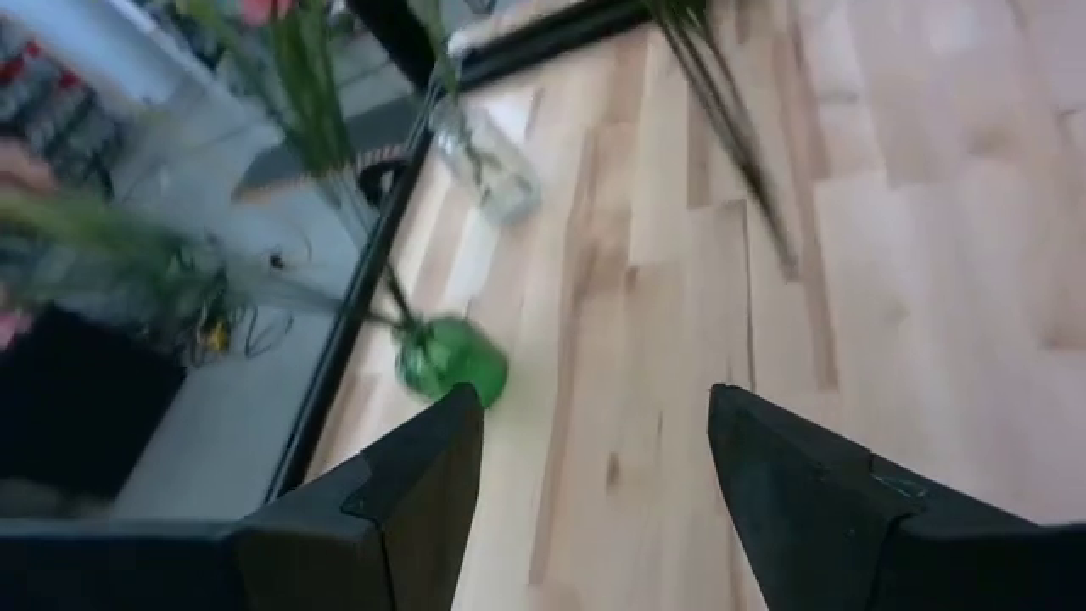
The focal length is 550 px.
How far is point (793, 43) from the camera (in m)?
0.459
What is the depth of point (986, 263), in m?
0.293
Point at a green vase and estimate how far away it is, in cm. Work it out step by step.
Position in the image: (450, 355)
Edge pixels: (399, 351), (506, 368)
Span in pixels = √((506 − 399)² + (368 − 351)²) = 108 px
Physical span ≈ 7.8 cm
Depth = focal length × physical span / span in pixels = 550 × 7.8 / 108 = 39.7 cm
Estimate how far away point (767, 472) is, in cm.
8.2
